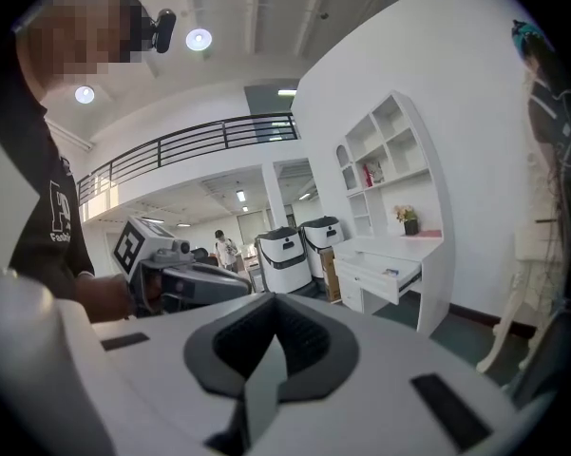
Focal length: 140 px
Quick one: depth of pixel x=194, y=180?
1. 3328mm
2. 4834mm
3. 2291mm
3
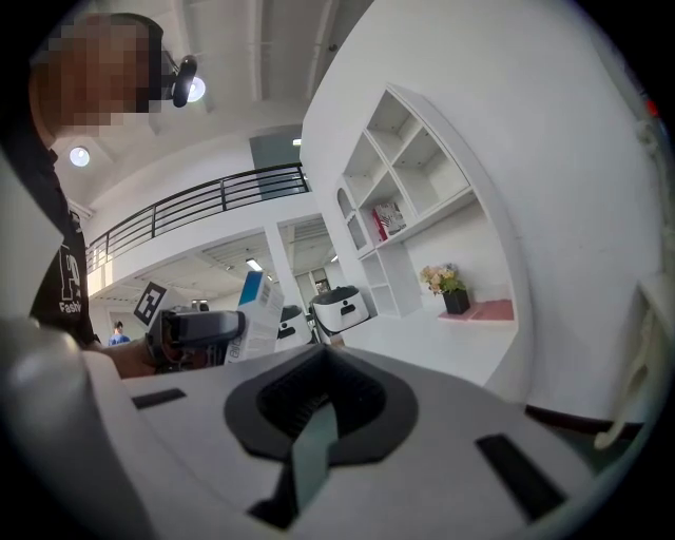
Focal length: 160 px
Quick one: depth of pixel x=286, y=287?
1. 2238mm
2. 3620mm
1
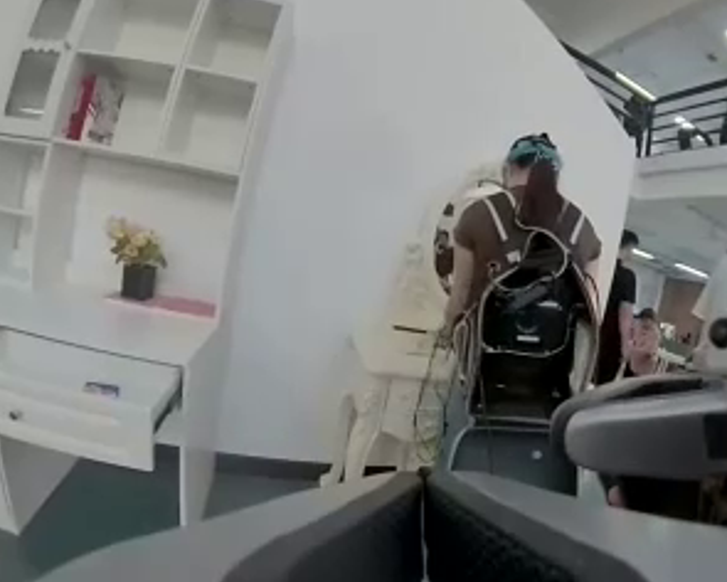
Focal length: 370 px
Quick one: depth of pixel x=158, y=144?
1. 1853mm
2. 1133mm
2
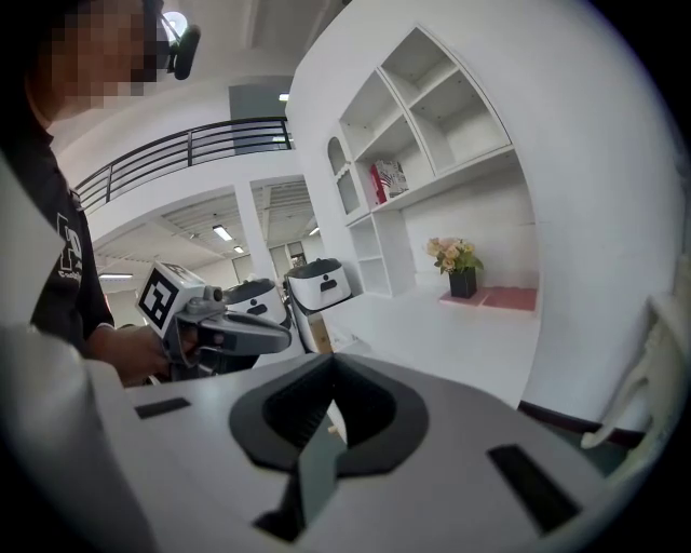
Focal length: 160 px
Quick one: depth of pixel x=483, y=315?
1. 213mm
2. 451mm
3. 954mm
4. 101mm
2
